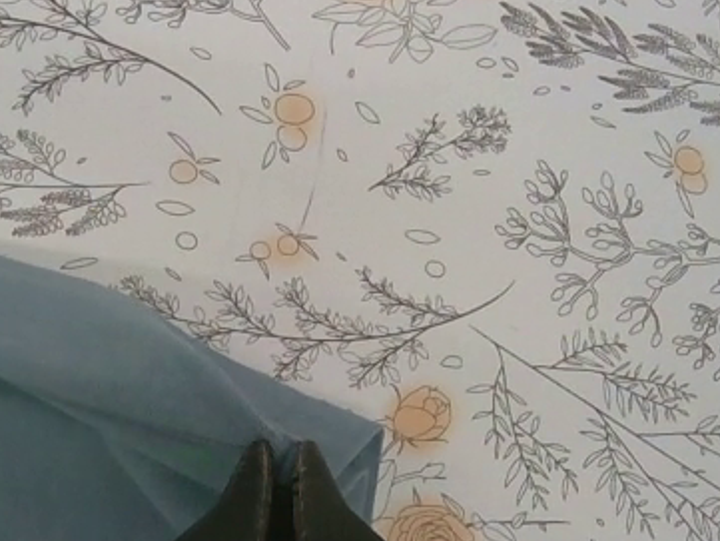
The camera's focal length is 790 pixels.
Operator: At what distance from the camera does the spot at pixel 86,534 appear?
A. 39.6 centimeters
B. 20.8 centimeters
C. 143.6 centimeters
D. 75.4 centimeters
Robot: B.
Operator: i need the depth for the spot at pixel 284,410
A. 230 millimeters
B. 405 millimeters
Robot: A.
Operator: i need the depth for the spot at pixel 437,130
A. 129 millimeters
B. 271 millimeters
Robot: B.
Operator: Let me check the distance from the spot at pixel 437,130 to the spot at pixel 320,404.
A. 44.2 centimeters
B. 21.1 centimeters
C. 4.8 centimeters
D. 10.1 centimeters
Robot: D.
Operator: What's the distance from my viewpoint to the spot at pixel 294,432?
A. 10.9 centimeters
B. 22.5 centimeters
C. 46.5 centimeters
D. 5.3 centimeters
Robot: B.
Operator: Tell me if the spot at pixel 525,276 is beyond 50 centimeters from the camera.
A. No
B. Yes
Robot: A.
